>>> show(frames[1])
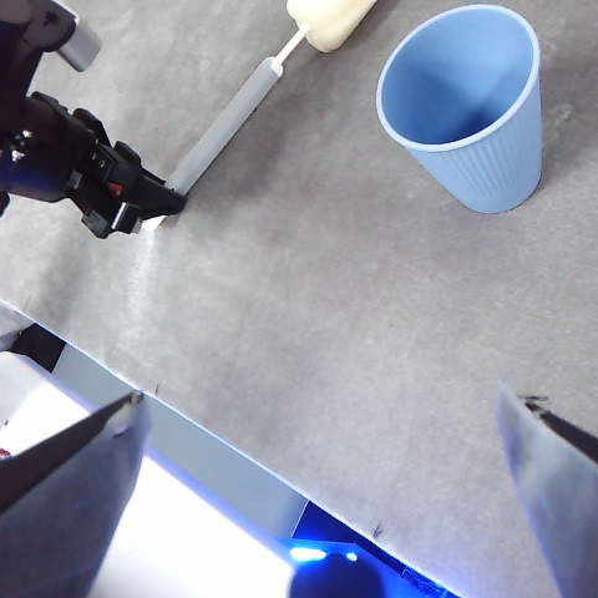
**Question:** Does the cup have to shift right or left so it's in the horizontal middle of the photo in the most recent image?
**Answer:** left

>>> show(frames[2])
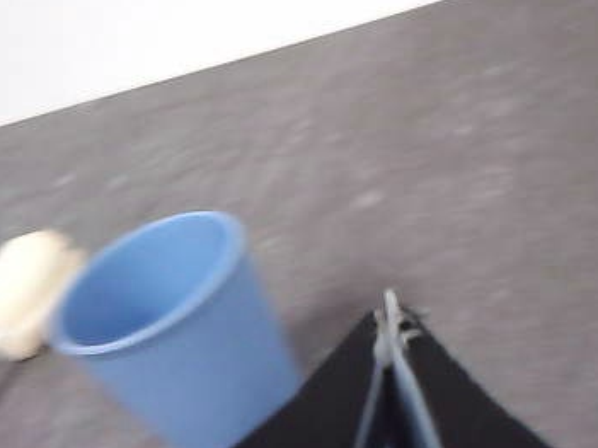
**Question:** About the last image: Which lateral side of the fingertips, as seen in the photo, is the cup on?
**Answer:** left

